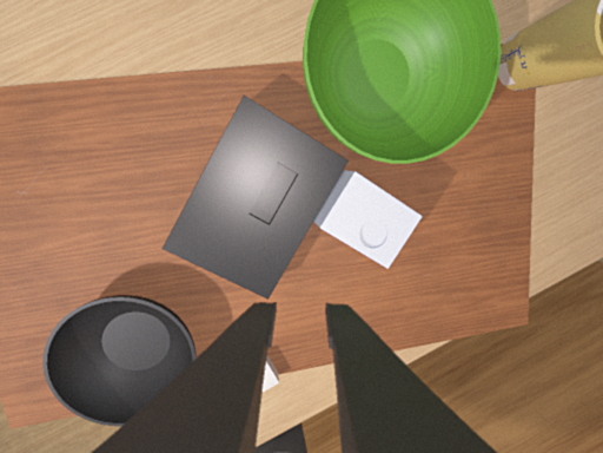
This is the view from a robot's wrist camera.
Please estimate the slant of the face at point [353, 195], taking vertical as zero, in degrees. 90
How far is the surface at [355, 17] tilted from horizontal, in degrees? 39
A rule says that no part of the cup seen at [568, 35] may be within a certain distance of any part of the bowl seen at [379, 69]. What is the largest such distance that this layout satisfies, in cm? 5.0
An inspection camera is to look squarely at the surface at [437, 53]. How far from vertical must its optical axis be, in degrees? 43
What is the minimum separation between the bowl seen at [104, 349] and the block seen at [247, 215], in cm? 5.6
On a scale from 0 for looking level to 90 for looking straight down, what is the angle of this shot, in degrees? 76
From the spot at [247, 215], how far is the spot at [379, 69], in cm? 21.7
